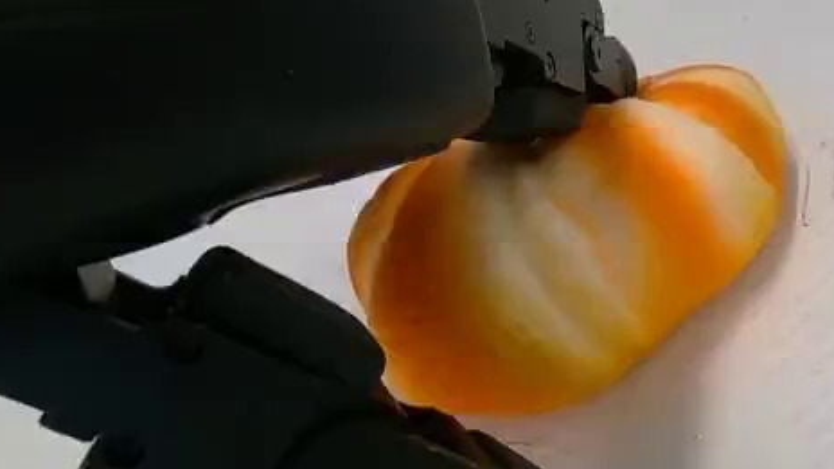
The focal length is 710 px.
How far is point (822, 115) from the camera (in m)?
0.183
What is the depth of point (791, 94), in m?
0.194
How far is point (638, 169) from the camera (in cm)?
14.0
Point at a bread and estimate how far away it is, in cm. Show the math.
Position in the image: (576, 238)
Opposite edges: (548, 144), (626, 374)
Apparent size = √((626 − 548)² + (374 − 144)²) = 243 px
Real size ≈ 5.1 cm
Distance from the camera = focal length × real size ÷ apparent size = 710 × 5.1 ÷ 243 = 14.9 cm
